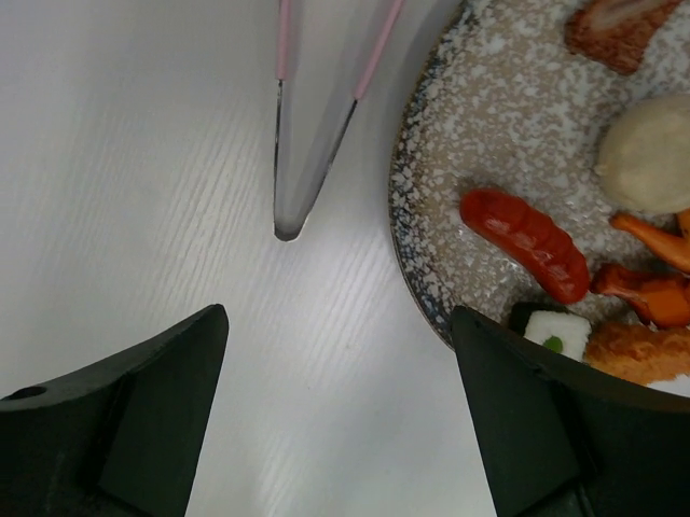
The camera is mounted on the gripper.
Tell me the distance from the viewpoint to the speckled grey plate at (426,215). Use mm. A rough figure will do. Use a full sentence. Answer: Seen from the camera, the speckled grey plate at (426,215) lies at a depth of 237 mm.
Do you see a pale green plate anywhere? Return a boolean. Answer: False
